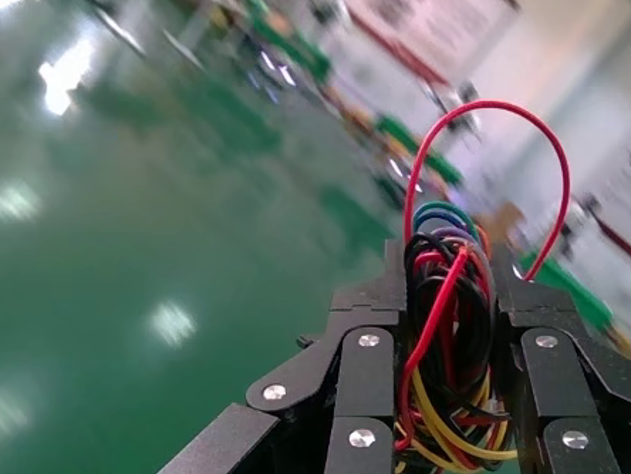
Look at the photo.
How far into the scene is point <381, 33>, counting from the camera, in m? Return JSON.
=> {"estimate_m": 5.57}
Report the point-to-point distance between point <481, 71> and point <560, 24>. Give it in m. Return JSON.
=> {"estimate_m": 0.82}
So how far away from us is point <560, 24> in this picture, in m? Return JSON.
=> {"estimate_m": 5.34}
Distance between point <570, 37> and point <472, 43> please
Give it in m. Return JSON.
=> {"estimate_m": 0.90}
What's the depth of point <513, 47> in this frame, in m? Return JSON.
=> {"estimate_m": 5.43}
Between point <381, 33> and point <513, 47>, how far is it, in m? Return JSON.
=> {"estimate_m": 1.20}
